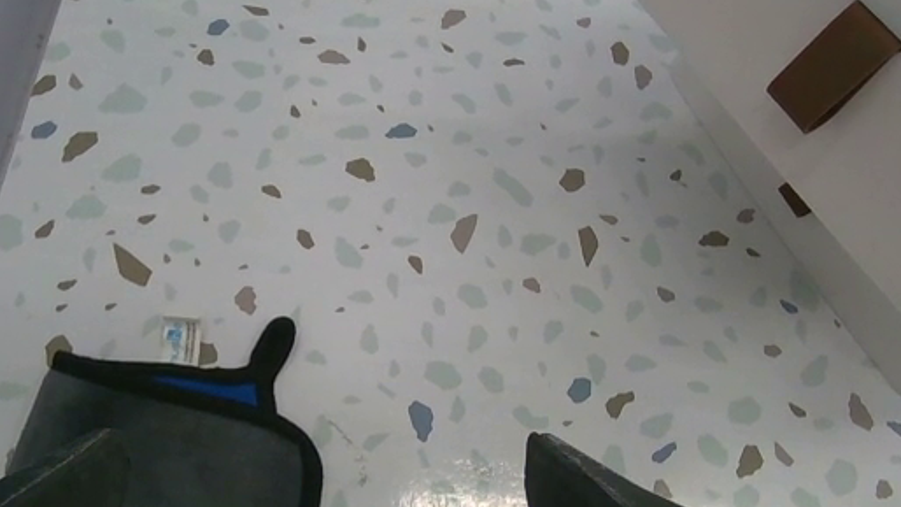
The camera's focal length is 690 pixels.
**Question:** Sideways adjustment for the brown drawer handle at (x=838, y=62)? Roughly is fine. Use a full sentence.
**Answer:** The lateral move that lines the hand up with the brown drawer handle at (x=838, y=62) is 16 centimetres right.

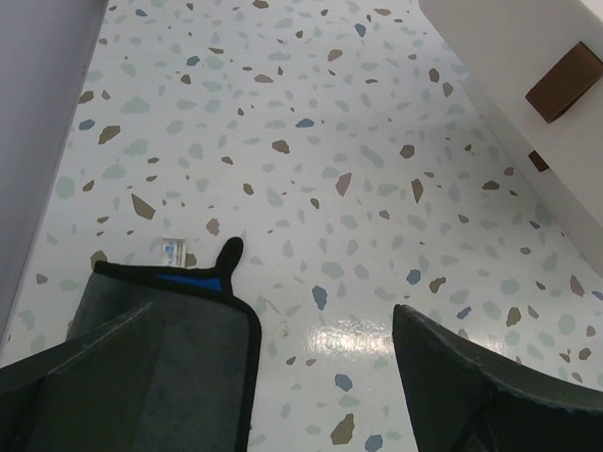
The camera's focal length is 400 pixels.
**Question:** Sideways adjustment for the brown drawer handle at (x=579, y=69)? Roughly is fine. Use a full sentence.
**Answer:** The lateral move that lines the hand up with the brown drawer handle at (x=579, y=69) is 15 centimetres right.

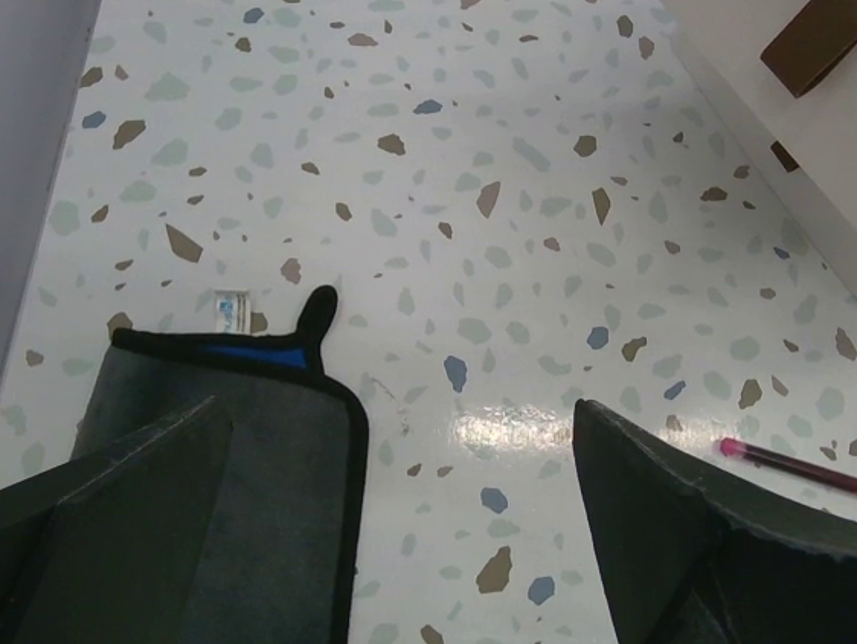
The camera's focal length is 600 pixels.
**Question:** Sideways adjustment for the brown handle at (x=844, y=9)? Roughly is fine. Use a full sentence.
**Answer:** The lateral move that lines the hand up with the brown handle at (x=844, y=9) is 14 centimetres right.

